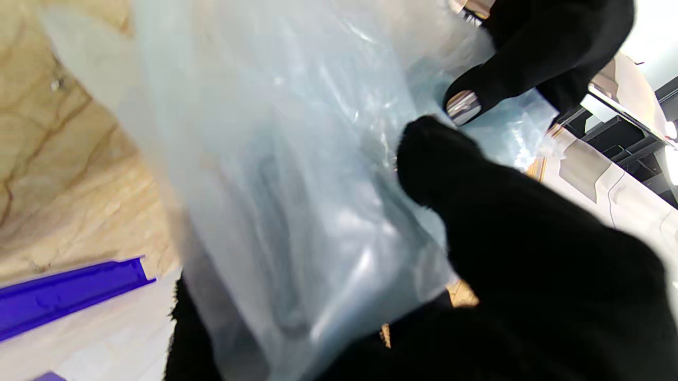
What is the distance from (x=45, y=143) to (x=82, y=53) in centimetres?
5.4

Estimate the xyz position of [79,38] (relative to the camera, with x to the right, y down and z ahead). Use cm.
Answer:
(-11.6, -6.8, 12.7)

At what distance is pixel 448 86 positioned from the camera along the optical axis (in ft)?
0.52

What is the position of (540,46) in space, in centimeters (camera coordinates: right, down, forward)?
(9.2, -6.5, 13.1)

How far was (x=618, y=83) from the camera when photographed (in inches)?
66.35

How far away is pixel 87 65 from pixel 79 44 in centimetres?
1.1

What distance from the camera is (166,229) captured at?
1.026ft

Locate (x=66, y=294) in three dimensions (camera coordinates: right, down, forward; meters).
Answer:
(-0.183, 0.070, 0.191)

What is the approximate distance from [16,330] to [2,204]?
0.232 ft

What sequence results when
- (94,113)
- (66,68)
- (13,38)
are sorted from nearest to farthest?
(13,38) → (66,68) → (94,113)

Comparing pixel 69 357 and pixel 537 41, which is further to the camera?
pixel 69 357

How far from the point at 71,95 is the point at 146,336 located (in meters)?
0.36

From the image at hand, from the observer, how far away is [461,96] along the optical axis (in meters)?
0.14

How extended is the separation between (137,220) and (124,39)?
17.4cm

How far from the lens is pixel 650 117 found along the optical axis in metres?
1.58

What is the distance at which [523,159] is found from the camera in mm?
159

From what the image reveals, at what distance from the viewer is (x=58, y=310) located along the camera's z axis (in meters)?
0.18

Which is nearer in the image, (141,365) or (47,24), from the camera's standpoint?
(47,24)

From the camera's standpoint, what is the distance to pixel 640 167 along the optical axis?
11.535 ft

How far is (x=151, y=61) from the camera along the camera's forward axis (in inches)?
5.74

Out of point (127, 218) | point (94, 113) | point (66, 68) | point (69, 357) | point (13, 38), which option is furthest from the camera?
point (69, 357)

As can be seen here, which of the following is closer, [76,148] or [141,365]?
[76,148]

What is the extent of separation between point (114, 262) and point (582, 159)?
3.697ft
